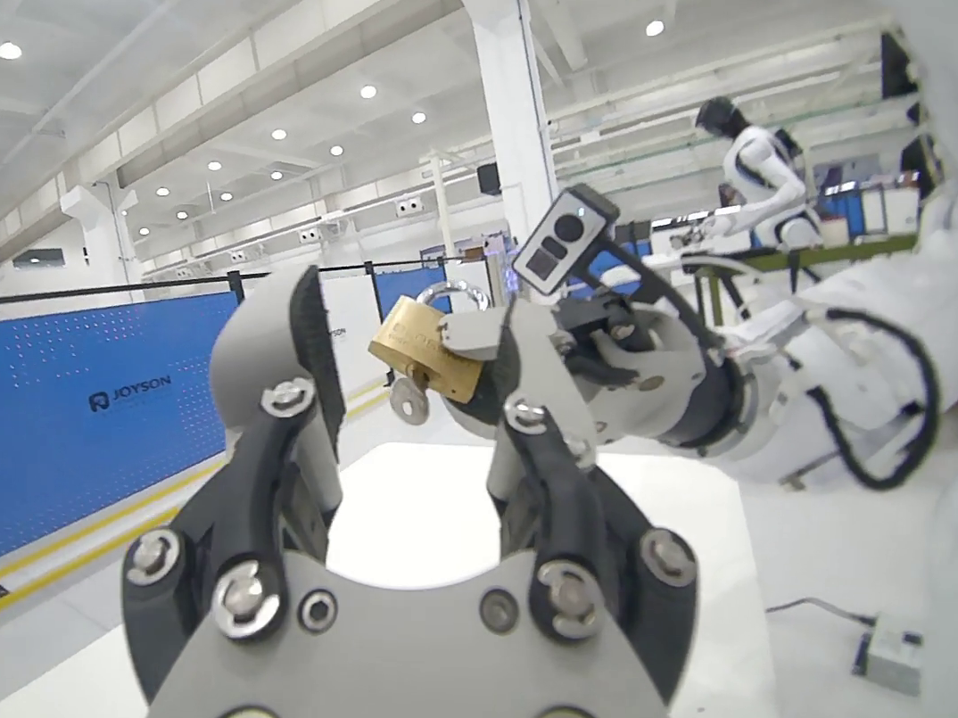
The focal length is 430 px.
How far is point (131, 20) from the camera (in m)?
7.435
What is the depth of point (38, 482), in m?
1.650
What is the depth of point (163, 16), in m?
7.589
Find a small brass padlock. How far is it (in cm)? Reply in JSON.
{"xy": [423, 362], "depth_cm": 17.2}
